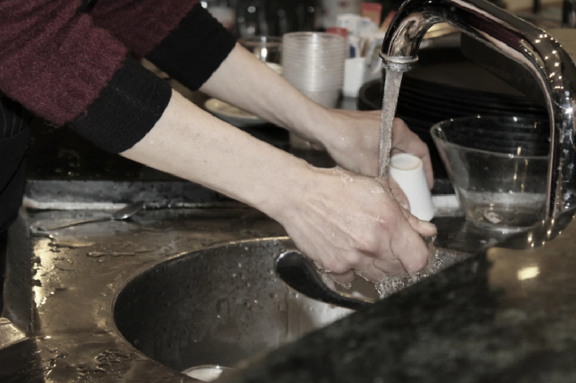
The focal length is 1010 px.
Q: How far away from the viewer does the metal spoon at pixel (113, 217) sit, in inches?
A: The depth of the metal spoon at pixel (113, 217) is 45.8 inches.
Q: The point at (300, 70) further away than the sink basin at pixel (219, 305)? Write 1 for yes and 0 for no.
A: 1
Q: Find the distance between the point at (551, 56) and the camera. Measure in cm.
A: The point at (551, 56) has a depth from the camera of 82.0 centimeters.
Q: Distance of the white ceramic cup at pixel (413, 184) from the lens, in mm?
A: Relative to the camera, the white ceramic cup at pixel (413, 184) sits at a depth of 1076 millimeters.
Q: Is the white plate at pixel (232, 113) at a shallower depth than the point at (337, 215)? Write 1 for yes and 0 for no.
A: 0
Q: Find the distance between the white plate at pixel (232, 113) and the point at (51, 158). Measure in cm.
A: The estimated distance from the point at (51, 158) to the white plate at pixel (232, 113) is 28.2 centimeters.
